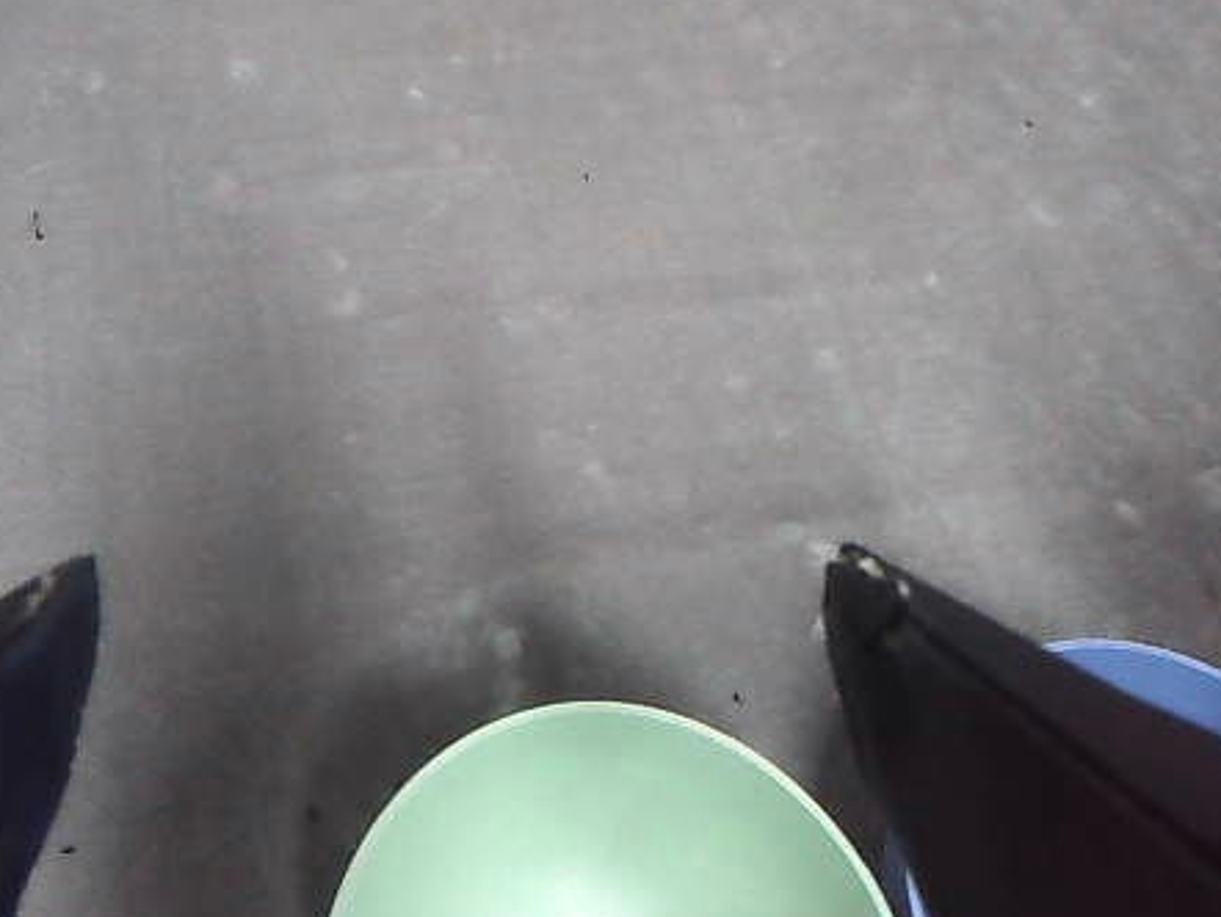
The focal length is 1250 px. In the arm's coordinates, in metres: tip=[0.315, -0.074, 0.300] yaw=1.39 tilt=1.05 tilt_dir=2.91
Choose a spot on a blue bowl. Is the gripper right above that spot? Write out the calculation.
Blue bowl: pixel (1191, 678)
Going straight down, the gripper lands: below the picture
Gap right in the picture ≈ 0.245 m
Gap up in the picture ≈ 0.103 m
Picture right, in the arm's axes = (cos(yaw), sin(yaw)) = (cos(1.39), sin(1.39)) = (0.180, 0.984)
Picture up, in the arm's axes = (-sin(yaw), cos(yaw)) = (-0.984, 0.180)
Move = gap right * picture right + gap up * picture up = 0.245 * (0.180, 0.984) + 0.103 * (-0.984, 0.180) = (-0.057, 0.260) m
New position = tip + move = (0.315, -0.074) + (-0.057, 0.260) = (0.258, 0.186) m
Length of the move = sqrt((-0.057)^2 + 0.260^2) = 0.266 m
Lined up (within 0.02 m)? 0.266 >= 0.02, so no
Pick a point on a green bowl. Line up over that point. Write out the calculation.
Green bowl: pixel (611, 865)
Going straight down, the gripper lands: below the picture
Gap right in the picture ≈ 0.067 m
Gap up in the picture ≈ 0.053 m
Picture right, in the arm's axes = (cos(yaw), sin(yaw)) = (cos(1.39), sin(1.39)) = (0.180, 0.984)
Picture up, in the arm's axes = (-sin(yaw), cos(yaw)) = (-0.984, 0.180)
Move = gap right * picture right + gap up * picture up = 0.067 * (0.180, 0.984) + 0.053 * (-0.984, 0.180) = (-0.040, 0.075) m
New position = tip + move = (0.315, -0.074) + (-0.040, 0.075) = (0.275, 0.001) m
Length of the move = sqrt((-0.040)^2 + 0.075^2) = 0.085 m
Lined up to begin with (within 0.02 m)? 0.085 >= 0.02, so no
